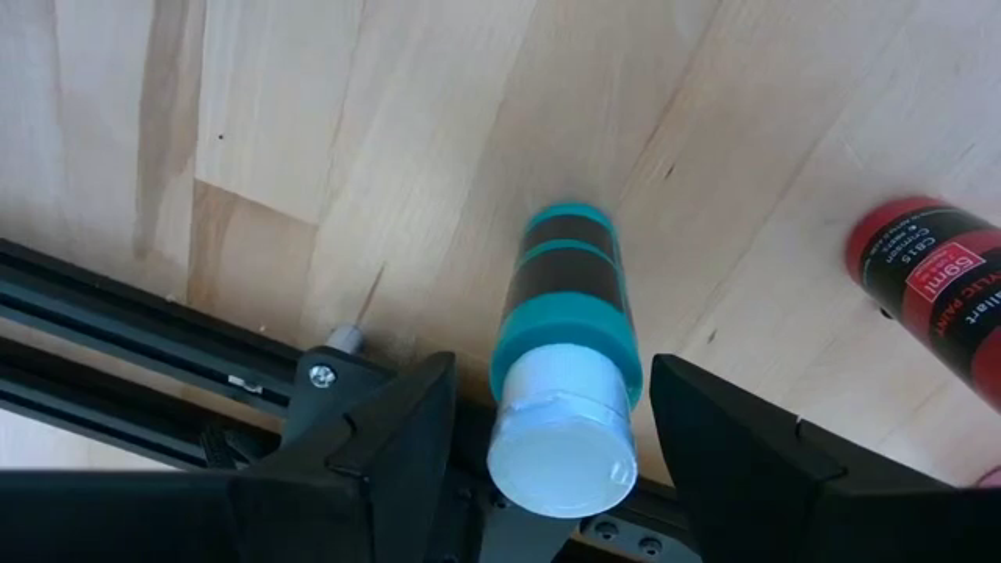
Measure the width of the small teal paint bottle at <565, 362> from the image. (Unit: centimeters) ~3.1 cm
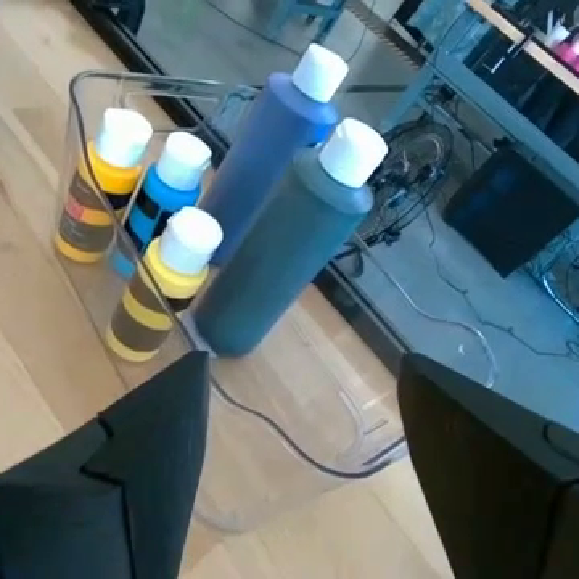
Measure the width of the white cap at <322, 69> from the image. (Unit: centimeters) ~2.7 cm
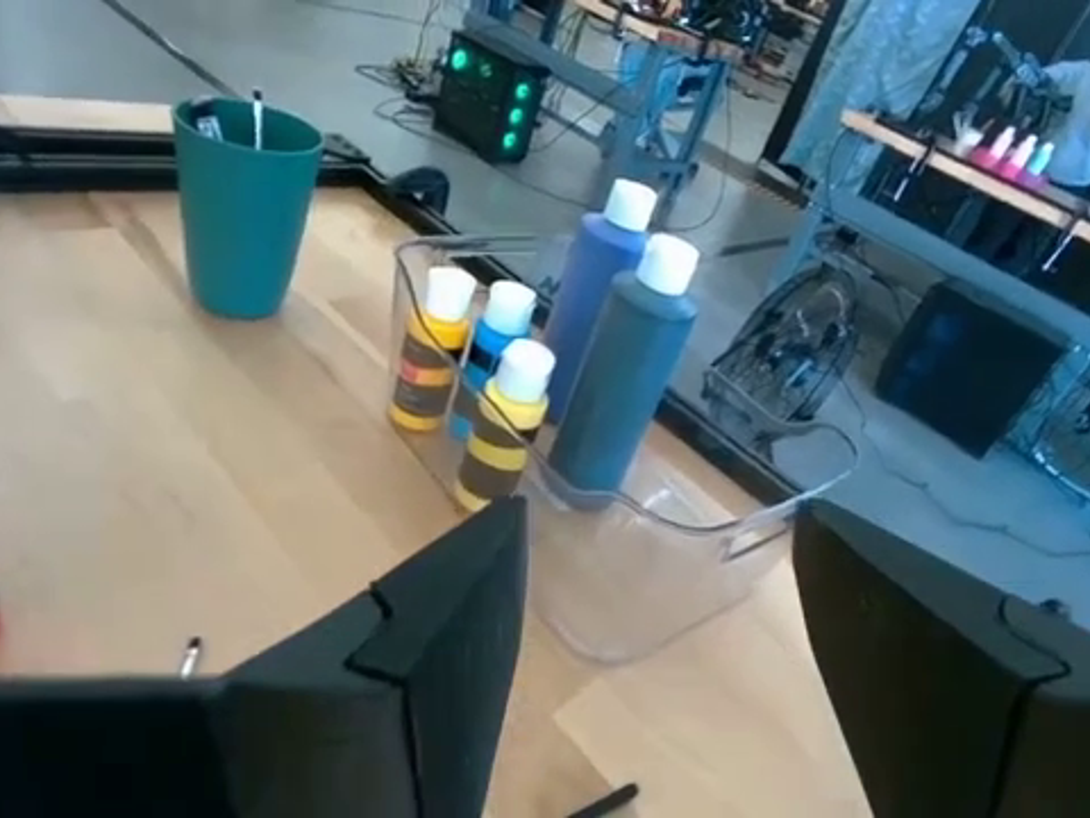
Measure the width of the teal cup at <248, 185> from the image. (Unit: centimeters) ~7.4 cm
